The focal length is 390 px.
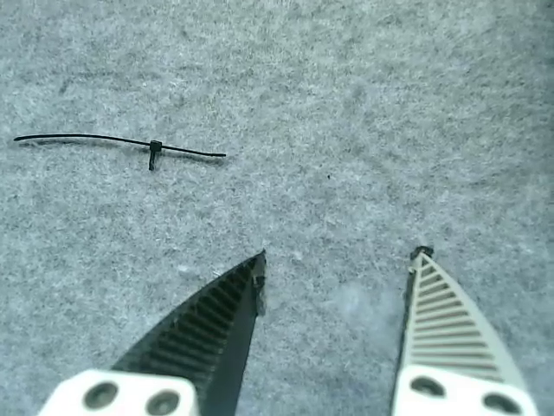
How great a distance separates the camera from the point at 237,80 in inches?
7.31

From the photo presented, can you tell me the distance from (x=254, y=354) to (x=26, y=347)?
11.1 centimetres

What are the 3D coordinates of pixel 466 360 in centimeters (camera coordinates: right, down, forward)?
(4.0, 3.2, 8.3)

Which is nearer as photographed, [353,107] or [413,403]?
[413,403]

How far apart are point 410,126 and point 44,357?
19.9 cm

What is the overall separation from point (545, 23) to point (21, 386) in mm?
290

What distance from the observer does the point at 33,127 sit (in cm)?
19.9

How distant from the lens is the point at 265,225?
176 millimetres

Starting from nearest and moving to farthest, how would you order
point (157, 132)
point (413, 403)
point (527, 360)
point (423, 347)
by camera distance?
point (413, 403), point (423, 347), point (527, 360), point (157, 132)

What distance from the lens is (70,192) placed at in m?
0.19

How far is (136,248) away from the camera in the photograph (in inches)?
7.24

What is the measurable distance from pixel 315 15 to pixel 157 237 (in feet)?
0.42

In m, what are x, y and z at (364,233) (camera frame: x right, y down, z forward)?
(0.038, 0.011, 0.170)

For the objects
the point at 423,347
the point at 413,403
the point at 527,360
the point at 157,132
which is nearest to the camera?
the point at 413,403

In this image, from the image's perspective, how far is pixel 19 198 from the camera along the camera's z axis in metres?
0.20

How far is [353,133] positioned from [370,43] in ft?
0.14

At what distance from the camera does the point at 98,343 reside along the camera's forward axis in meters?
0.18

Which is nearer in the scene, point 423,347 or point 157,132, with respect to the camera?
point 423,347

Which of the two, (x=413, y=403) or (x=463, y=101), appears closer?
(x=413, y=403)

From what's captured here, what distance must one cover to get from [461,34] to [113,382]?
185 mm

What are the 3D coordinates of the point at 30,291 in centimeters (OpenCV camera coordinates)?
(-11.9, 4.1, 18.9)

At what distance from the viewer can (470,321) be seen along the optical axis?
0.311 ft

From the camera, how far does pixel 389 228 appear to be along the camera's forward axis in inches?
6.63
